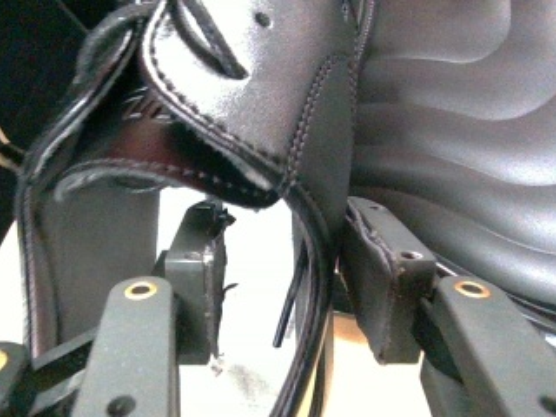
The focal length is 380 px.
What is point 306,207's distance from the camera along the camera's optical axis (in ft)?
0.247

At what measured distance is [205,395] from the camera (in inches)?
10.49

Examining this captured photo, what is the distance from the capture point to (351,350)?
25.0 cm

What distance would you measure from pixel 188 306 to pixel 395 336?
0.041 meters

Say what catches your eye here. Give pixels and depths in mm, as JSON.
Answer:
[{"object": "black shoe", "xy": [233, 79], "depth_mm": 72}]

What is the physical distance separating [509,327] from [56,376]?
74 mm

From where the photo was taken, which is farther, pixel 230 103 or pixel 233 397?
pixel 233 397

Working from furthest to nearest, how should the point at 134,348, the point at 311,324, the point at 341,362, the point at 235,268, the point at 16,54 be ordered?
1. the point at 16,54
2. the point at 235,268
3. the point at 341,362
4. the point at 311,324
5. the point at 134,348

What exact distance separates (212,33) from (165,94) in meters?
0.019

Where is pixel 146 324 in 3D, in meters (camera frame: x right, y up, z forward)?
(-0.022, -0.019, 0.061)

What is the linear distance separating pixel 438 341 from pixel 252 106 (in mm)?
55

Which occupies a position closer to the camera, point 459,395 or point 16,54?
point 459,395

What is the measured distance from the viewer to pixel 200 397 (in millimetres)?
267

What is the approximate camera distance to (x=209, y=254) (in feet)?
0.240

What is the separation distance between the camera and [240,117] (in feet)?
0.224

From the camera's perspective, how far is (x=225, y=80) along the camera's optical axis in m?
0.070

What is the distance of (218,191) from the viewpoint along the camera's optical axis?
0.069 meters

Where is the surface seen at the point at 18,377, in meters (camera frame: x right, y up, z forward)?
(-0.037, -0.024, 0.051)
